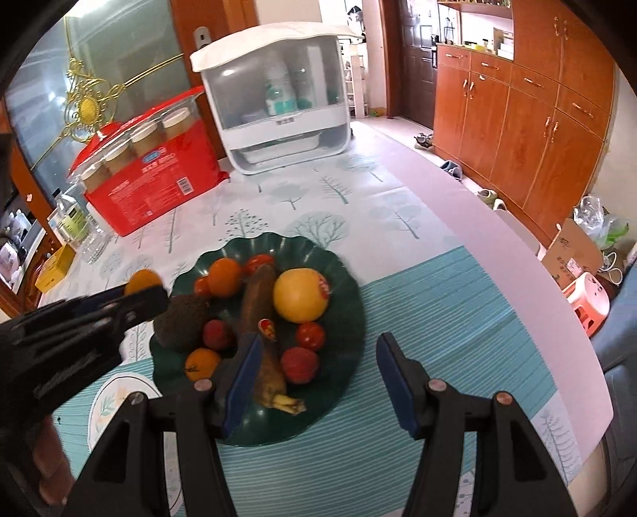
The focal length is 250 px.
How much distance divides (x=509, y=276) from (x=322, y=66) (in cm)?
44.9

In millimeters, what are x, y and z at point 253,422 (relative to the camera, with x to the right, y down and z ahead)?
(-57, 129, 177)

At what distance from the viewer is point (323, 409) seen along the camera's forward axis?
0.172 metres

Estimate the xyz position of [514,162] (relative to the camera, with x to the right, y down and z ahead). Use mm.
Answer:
(1290, -737, 1094)

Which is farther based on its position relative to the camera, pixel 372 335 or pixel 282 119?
pixel 282 119

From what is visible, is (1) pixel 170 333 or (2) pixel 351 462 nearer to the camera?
(2) pixel 351 462

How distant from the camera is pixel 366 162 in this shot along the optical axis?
434mm

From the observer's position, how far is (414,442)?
0.532 feet

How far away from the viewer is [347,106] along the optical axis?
38.1 centimetres

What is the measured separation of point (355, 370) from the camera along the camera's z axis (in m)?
0.187

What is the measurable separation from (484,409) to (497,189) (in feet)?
6.251

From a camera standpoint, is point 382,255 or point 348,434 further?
point 382,255

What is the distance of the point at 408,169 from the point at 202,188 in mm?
412

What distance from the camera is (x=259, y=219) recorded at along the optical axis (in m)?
0.364

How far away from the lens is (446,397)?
6.8 centimetres

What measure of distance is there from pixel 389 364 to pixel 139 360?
1.011 feet

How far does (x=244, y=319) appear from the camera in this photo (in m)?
0.215

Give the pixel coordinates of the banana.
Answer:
(261, 330)

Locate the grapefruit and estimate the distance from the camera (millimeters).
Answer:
(301,294), 215 millimeters
